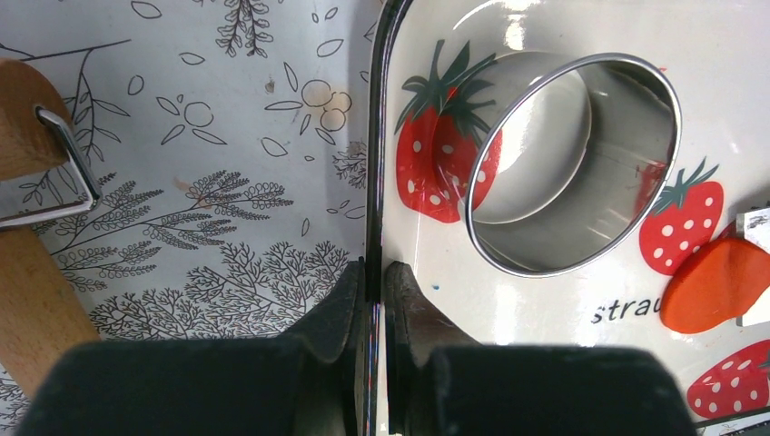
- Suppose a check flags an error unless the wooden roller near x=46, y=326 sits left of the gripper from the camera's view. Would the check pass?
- Yes.
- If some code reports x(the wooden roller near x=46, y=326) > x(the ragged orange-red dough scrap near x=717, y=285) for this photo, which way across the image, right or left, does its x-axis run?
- Left.
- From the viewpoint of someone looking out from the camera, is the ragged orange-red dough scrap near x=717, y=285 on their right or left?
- Right.
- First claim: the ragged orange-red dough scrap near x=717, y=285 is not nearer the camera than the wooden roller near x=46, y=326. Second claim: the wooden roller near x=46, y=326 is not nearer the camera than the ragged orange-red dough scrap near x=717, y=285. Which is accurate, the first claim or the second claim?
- The first claim.
